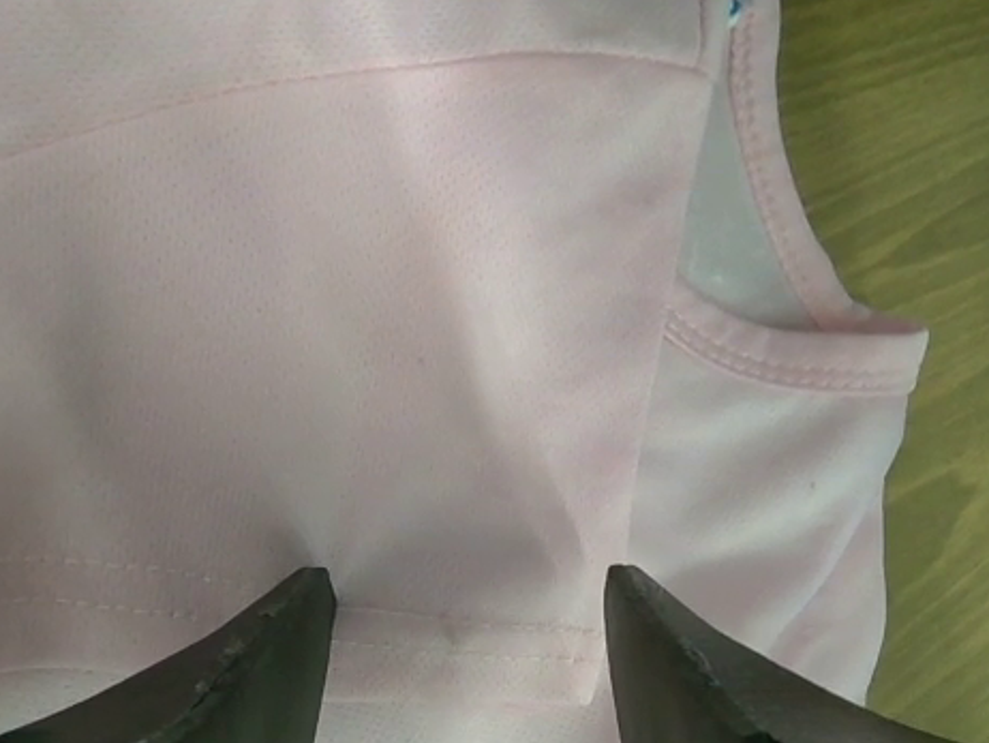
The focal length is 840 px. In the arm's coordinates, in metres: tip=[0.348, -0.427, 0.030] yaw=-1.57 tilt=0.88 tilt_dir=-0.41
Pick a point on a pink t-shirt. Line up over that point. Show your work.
Pink t-shirt: pixel (202, 283)
Where the gripper would land: (434, 574)
Offset right in the image ~ -0.041 m
Offset up in the image ~ 0.053 m
Image right, in the arm's axes = (cos(yaw), sin(yaw)) = (cos(-1.57), sin(-1.57)) = (0.001, -1.000)
Image up, in the arm's axes = (-sin(yaw), cos(yaw)) = (1.000, 0.001)
Move = offset right * image right + offset up * image up = -0.041 * (0.001, -1.000) + 0.053 * (1.000, 0.001) = (0.053, 0.041) m
Goal = tip + move = (0.348, -0.427) + (0.053, 0.041) = (0.401, -0.386) m
Length of the move = sqrt(0.053**2 + 0.041**2) = 0.067 m
Already lined up (within 0.02 m)? 0.067 >= 0.02, so no
